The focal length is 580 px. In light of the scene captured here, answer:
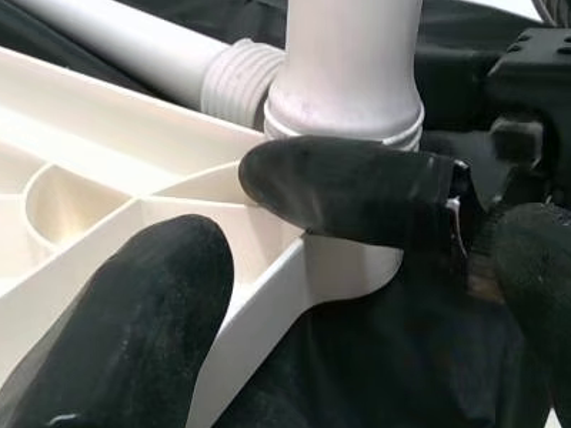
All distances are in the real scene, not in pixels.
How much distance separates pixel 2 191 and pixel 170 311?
165 mm

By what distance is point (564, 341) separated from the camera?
7.6 centimetres

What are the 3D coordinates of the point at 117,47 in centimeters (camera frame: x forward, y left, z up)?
(30.0, 8.5, 8.5)

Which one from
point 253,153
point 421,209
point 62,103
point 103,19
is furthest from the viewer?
point 103,19

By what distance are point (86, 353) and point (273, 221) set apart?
118 millimetres

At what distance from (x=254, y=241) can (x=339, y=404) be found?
0.055m

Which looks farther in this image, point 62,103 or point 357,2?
point 62,103

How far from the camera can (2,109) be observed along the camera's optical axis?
9.99 inches

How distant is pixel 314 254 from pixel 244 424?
2.01 inches

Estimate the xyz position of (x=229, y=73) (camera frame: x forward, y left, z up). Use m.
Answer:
(0.233, 0.022, 0.056)

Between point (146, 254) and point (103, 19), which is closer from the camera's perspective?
point (146, 254)

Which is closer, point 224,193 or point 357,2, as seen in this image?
point 357,2

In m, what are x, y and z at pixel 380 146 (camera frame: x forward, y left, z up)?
(0.149, -0.025, 0.018)

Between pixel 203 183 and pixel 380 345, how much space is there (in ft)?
0.244

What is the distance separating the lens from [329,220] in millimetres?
154

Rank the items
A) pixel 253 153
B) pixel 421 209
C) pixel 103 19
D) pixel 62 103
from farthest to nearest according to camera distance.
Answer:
pixel 103 19, pixel 62 103, pixel 253 153, pixel 421 209

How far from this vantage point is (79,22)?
32.2 centimetres

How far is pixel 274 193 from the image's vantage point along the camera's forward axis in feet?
0.543

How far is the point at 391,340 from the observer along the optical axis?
6.95 inches

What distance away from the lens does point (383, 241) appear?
14.5cm

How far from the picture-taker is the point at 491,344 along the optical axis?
17.5cm

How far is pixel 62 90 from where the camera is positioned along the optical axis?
23.7 cm

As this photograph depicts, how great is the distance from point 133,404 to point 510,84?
114 millimetres
